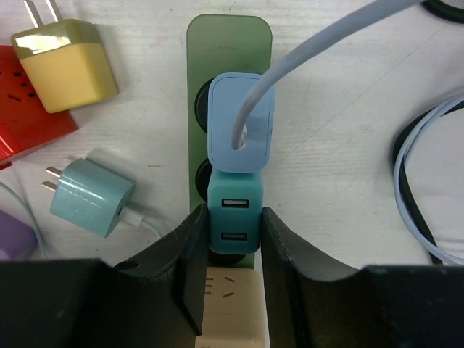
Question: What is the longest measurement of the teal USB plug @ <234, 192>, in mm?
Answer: Looks like 38 mm.

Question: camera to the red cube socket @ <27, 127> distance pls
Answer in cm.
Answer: The camera is 16 cm from the red cube socket @ <27, 127>.

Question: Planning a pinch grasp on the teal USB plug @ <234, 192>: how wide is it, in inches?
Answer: It's about 1 in across.

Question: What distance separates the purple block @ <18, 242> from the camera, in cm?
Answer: Its depth is about 22 cm.

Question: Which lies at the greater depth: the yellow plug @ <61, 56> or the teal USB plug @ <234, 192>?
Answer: The yellow plug, I'd say.

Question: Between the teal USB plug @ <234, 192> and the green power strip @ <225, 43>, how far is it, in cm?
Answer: About 8 cm apart.

